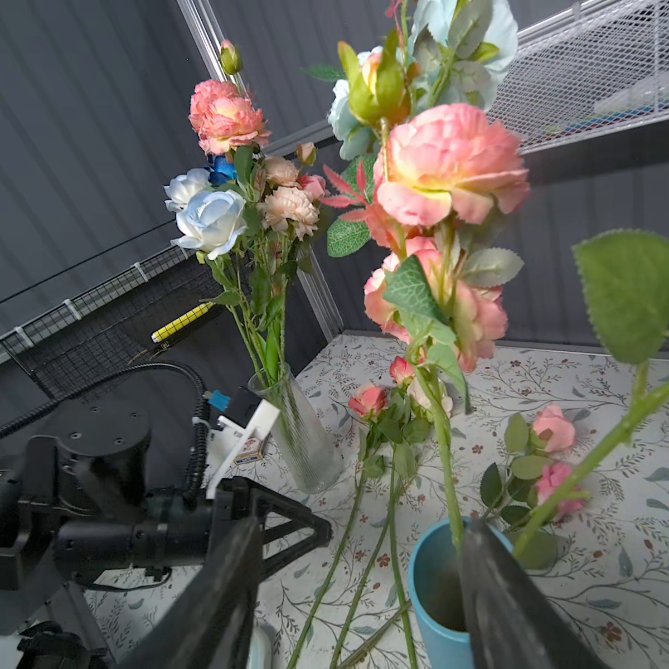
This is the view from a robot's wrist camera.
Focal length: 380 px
Operator: If a point cloud filter discards everything beyond a cutoff distance, which of the blue vase or the flower at pixel (212,224) could survive while the other is cut?
Robot: the blue vase
Operator: To stop the flower at pixel (212,224) from being pushed sideways into the blue vase, which side of the flower at pixel (212,224) should a stopper go on, left or right, as the camera sees it?
Robot: right
Operator: To slide the blue vase away from the centre of the photo, which side of it should you push on, left or right?
Robot: left
Operator: With depth measured from the camera, does `depth(the green leaf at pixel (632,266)) < depth(the bright pink rose at pixel (454,165))` hold?
Robot: yes
Operator: Moving from the bright pink rose at pixel (454,165) to the flower at pixel (212,224), does the horizontal pixel coordinate increase?
Robot: no
Operator: To spot the green leaf near the end of an edge-to-edge sweep of the photo, should the sweep begin at the left or right edge?
Robot: left
